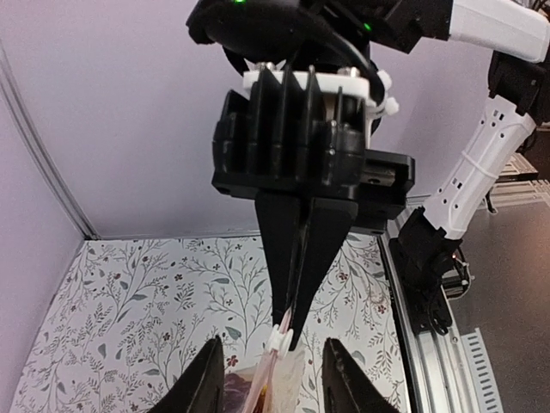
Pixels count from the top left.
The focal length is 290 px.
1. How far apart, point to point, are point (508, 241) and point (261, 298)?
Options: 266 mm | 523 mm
523 mm
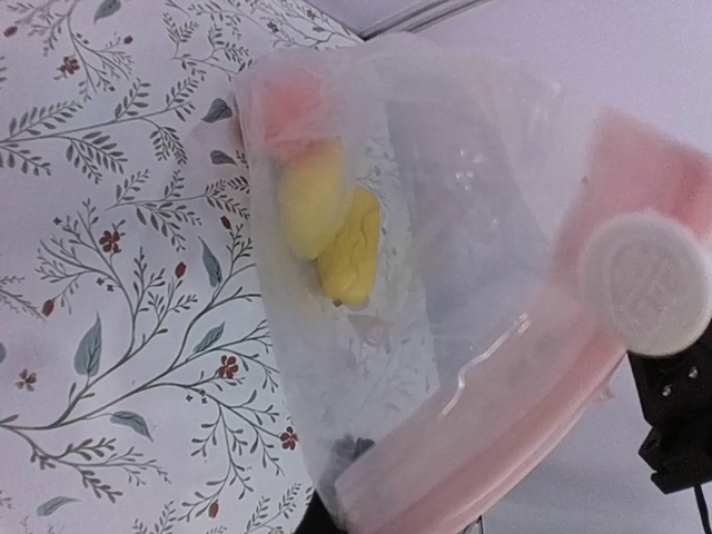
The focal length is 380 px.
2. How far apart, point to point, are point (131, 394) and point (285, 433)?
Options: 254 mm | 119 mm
119 mm
